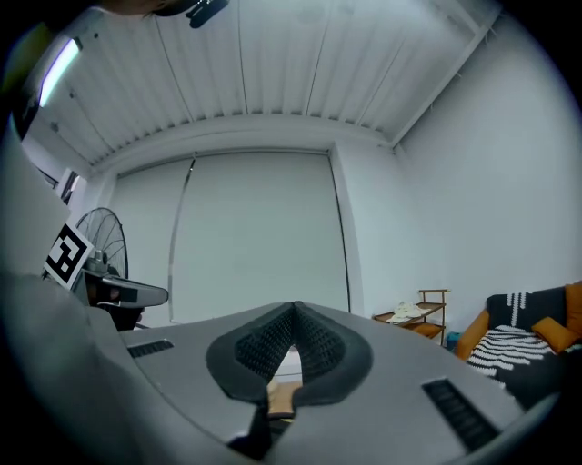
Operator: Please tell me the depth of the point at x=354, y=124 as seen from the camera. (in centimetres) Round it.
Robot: Approx. 175 centimetres.
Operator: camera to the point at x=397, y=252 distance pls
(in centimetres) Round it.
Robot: Approx. 130 centimetres.
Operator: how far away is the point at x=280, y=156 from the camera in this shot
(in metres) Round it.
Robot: Approx. 1.78 metres.
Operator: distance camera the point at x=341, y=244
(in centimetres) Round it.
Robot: Approx. 150 centimetres.
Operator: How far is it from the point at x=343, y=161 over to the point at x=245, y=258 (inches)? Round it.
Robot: Approx. 64 inches.
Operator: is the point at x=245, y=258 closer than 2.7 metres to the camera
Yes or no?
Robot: Yes.
